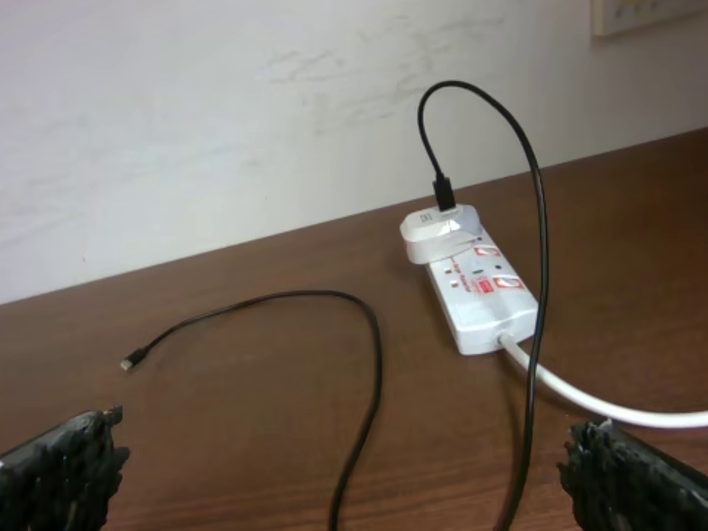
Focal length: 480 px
The point at x=319, y=73 is how far from the camera? -> 0.545m
The point at x=595, y=480 is how far from the camera? -> 0.086m
The point at x=475, y=199 is how far from the camera? -> 0.580m
The point at x=191, y=149 is how far from the camera? -> 0.575m
